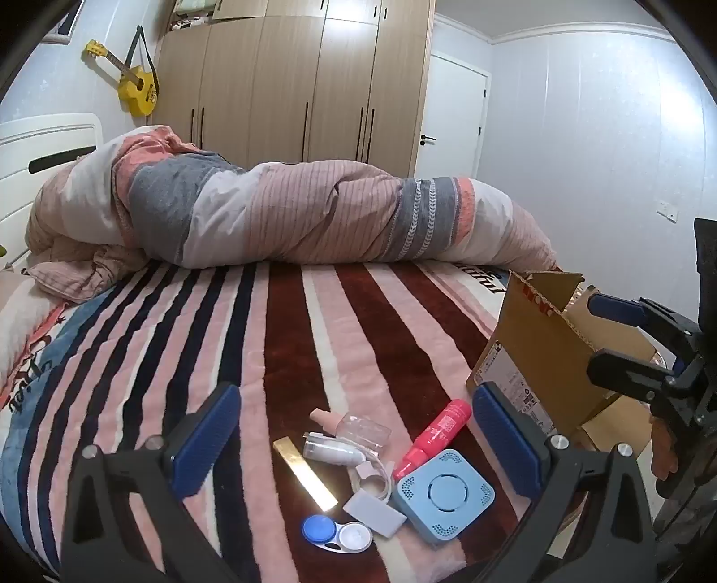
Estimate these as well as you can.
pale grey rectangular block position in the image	x=373, y=515
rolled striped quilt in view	Yep
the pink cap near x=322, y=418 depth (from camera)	0.277 m
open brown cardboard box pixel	x=538, y=354
